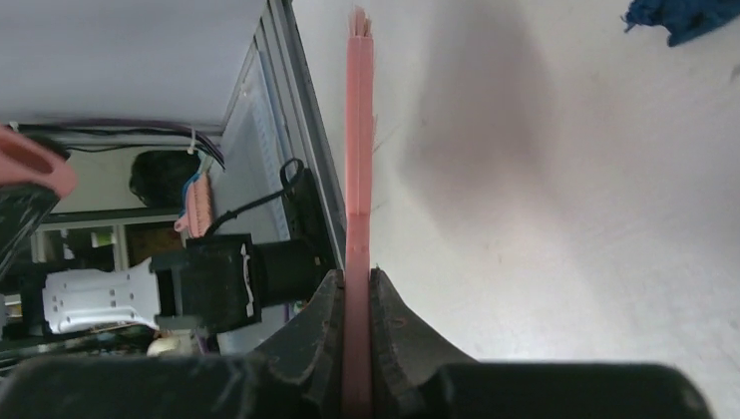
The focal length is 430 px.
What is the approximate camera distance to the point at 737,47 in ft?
0.485

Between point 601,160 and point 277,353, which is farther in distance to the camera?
point 601,160

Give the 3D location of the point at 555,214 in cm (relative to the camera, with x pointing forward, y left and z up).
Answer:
(20.9, -8.9, -0.2)

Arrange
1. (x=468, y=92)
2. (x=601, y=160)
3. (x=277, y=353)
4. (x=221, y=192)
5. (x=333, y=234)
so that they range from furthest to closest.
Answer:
(x=221, y=192)
(x=333, y=234)
(x=468, y=92)
(x=601, y=160)
(x=277, y=353)

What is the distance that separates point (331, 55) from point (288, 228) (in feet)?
0.609

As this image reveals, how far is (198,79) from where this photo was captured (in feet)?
1.937

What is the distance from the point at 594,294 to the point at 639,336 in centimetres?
2.4

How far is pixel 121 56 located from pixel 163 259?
1.031ft

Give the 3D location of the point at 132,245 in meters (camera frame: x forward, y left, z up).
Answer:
(2.481, 1.414, -0.213)

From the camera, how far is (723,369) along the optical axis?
0.510 feet

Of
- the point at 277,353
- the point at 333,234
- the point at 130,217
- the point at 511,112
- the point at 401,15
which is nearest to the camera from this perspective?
the point at 277,353

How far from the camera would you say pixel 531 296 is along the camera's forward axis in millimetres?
223

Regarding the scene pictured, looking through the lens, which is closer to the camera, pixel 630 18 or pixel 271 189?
pixel 630 18

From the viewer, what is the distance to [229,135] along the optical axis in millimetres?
667

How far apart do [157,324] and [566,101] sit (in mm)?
343

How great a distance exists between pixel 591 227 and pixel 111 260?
281.5 centimetres

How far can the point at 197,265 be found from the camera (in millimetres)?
341

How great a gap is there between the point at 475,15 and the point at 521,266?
141 millimetres

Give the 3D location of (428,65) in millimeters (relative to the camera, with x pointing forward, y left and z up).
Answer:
(277, -36, 92)

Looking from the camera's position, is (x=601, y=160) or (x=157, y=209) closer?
(x=601, y=160)

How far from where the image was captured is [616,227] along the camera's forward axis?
0.185 m

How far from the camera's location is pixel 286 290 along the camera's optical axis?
1.297ft

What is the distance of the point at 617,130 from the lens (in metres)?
0.182
